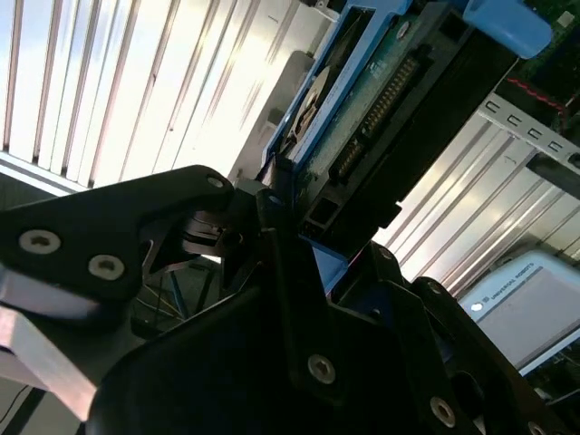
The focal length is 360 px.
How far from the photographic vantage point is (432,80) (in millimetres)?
97

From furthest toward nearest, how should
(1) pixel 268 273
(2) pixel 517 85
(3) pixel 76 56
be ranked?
(3) pixel 76 56 > (2) pixel 517 85 > (1) pixel 268 273

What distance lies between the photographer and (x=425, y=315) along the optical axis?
0.321 feet

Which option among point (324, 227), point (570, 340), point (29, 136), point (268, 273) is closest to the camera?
point (268, 273)

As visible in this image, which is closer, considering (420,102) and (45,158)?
(420,102)

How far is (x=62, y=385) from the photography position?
0.212 feet

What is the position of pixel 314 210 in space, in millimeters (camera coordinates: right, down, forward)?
(8, -1, 118)

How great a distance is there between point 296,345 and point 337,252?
5.8 cm

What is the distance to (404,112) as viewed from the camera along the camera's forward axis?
0.102m

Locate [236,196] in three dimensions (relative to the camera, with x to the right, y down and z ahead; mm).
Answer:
(-17, -6, 117)

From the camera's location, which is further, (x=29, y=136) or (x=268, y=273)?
(x=29, y=136)

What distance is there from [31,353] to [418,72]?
110 mm

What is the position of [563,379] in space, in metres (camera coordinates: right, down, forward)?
(1.426, 0.854, 1.845)

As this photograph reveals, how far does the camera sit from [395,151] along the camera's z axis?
0.350 feet

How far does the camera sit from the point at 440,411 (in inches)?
2.83

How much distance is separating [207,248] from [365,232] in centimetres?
5.2

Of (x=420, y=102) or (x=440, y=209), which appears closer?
(x=420, y=102)

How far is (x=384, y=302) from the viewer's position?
3.98 inches

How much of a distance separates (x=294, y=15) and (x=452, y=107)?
0.359 metres

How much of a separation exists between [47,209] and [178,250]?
0.129ft

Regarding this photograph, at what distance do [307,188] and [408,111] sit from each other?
0.043 meters

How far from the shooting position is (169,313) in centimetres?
177.1

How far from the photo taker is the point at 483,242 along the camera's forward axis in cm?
54.7
